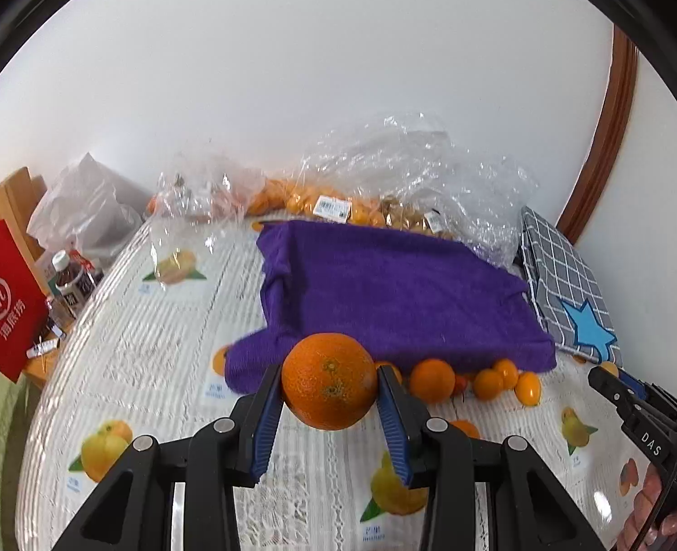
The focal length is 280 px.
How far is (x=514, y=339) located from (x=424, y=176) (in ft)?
0.98

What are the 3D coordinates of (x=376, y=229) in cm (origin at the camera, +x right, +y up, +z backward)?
(5.5, 6.6, -39.4)

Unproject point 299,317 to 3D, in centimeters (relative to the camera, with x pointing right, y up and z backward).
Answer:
(-4.1, -4.3, -28.3)

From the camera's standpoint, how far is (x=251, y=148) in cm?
46.9

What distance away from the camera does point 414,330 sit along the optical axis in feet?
0.97

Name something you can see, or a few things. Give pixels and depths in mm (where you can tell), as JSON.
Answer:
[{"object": "purple towel", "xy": [393, 290], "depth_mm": 342}, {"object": "lace tablecloth", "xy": [161, 331]}]

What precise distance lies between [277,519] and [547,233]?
63.9 cm

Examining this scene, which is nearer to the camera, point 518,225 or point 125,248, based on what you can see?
point 125,248

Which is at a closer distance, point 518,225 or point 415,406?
point 415,406

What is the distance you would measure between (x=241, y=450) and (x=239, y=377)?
0.16 m

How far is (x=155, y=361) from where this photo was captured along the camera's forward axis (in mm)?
213

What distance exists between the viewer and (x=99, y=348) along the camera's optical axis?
0.20 m

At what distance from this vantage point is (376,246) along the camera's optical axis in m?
0.40

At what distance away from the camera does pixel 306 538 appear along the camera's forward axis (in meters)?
0.13

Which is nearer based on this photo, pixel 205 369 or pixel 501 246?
pixel 205 369

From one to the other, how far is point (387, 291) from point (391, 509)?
0.24 meters

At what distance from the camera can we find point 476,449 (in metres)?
0.06

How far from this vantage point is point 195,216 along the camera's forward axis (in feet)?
1.11
